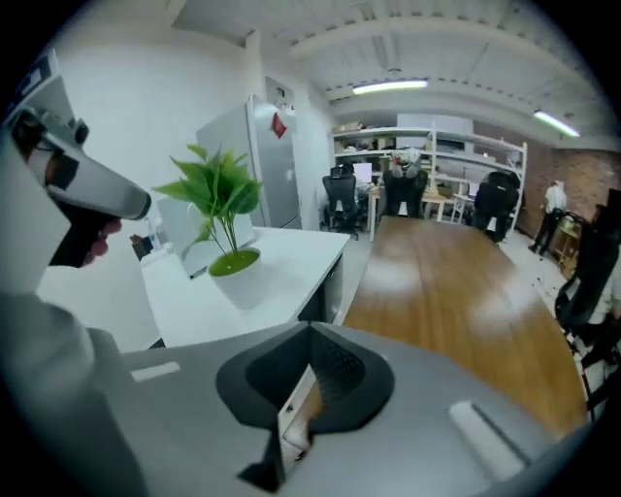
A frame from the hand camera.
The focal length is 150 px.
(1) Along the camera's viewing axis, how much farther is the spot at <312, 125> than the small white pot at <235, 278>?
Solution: about 157.2 centimetres
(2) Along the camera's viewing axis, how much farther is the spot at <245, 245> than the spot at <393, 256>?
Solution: about 12.2 centimetres
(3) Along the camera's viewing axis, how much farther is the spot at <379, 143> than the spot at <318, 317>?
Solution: about 144.5 centimetres
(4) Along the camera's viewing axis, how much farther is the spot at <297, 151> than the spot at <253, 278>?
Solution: about 130.3 centimetres
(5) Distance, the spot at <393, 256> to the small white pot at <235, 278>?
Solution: about 43.6 centimetres
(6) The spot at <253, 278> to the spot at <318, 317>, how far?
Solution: about 76.5 centimetres
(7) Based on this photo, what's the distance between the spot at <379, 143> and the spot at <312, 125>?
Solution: about 142.6 centimetres
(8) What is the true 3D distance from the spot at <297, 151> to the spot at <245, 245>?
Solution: about 151.6 centimetres
